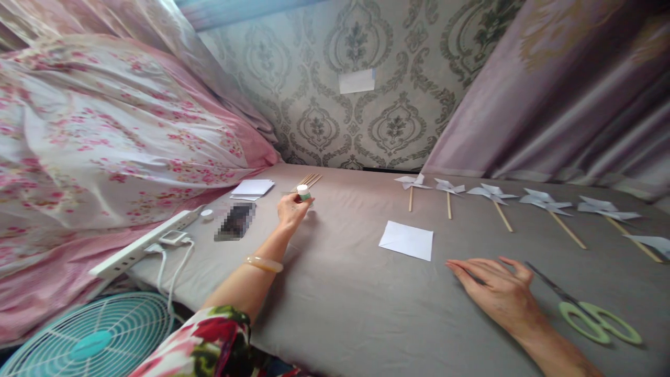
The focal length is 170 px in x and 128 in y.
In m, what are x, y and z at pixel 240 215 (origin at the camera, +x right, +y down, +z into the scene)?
(-0.267, 0.090, 0.504)

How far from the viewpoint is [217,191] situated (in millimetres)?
673

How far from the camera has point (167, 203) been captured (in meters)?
0.544

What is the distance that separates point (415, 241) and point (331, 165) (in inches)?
26.82

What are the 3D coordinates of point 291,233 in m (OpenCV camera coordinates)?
(-0.078, 0.111, 0.343)

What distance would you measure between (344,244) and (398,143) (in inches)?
24.51

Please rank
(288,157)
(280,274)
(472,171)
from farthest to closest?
(288,157) → (472,171) → (280,274)

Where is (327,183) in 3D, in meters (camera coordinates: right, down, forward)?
(-0.010, -0.049, 0.643)

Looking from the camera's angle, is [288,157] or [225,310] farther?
[288,157]

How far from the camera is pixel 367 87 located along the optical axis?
60.6cm

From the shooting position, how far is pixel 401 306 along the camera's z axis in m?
0.271

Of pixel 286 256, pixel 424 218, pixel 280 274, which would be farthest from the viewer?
pixel 424 218

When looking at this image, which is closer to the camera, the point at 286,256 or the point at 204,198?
the point at 286,256

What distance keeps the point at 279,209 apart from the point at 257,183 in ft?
1.027

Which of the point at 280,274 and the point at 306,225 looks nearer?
the point at 280,274

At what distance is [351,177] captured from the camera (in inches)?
26.84

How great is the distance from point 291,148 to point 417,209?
0.770m

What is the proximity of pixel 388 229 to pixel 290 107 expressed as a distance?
0.791 m

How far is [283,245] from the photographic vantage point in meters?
0.327

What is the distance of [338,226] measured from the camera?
437 mm

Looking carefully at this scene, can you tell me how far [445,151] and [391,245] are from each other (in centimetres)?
50.0

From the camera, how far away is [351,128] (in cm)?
74.3

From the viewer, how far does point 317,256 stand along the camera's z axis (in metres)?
0.357
